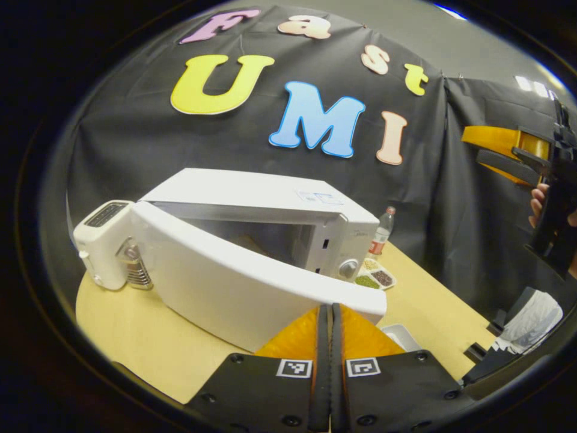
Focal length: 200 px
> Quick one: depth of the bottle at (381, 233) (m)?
0.608 m
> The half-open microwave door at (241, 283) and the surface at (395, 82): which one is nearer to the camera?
the half-open microwave door at (241, 283)
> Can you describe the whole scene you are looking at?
A white microwave with its door partly open stands on a light wooden table, with a toaster-like appliance to its left and a bottle and a small dish to its right. Behind it hangs a dark cloth with large colorful letters. On the right, someone's hand is at another black gripper with yellow-orange fingers.
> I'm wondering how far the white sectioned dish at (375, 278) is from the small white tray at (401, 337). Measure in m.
0.252 m
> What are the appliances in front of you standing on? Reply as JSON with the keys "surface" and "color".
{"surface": "table", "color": "light wood"}
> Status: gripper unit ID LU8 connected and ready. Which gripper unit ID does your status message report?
LU8
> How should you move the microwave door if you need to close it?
Push it gently along its hinge arc.
